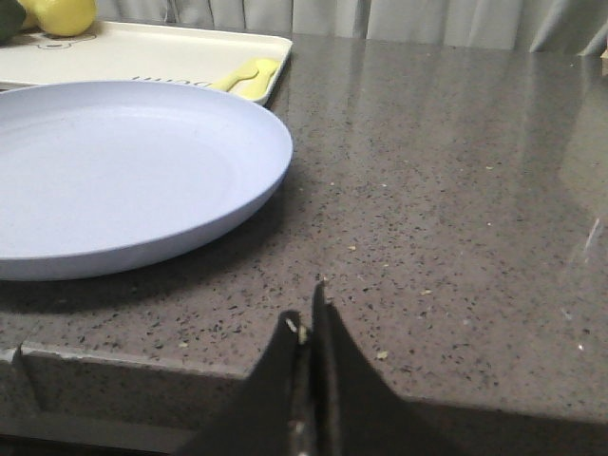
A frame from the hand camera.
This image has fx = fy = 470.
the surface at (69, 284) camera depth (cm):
21.0
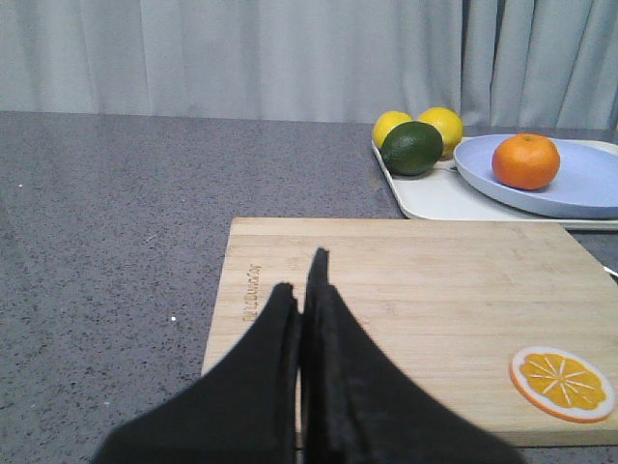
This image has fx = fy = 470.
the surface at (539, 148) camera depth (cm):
54.7
